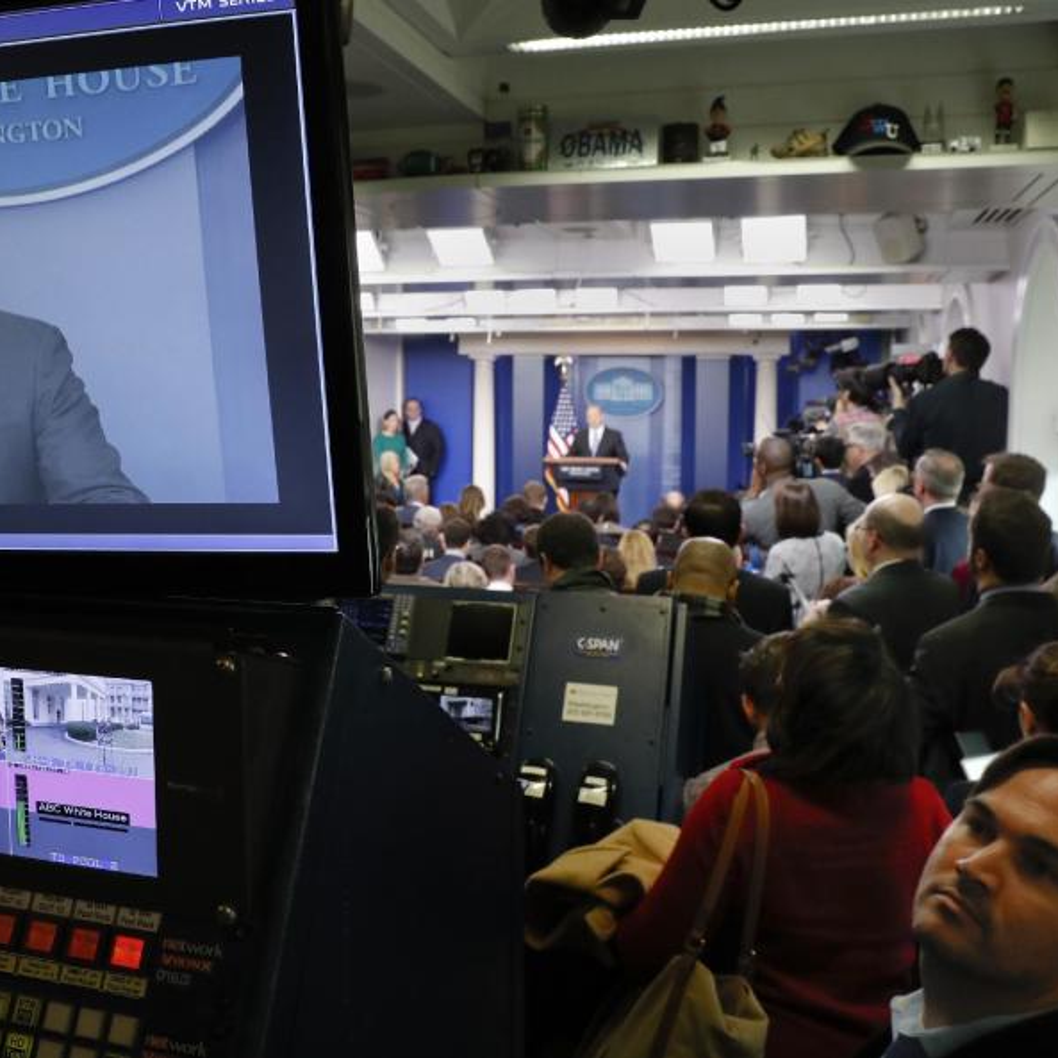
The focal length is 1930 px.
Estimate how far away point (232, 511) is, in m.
2.073
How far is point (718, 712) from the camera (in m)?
4.826
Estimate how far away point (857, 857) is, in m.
3.177
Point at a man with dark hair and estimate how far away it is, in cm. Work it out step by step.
Location: (989, 632)
Edges: (935, 782), (1032, 500)
Apparent size = sqrt((1032 - 935)^2 + (782 - 500)^2) = 298 px
Actual size ≈ 74.4 cm
Distance from the camera = focal length * actual size / apparent size = 1930 * 74.4 / 298 = 481.9 cm
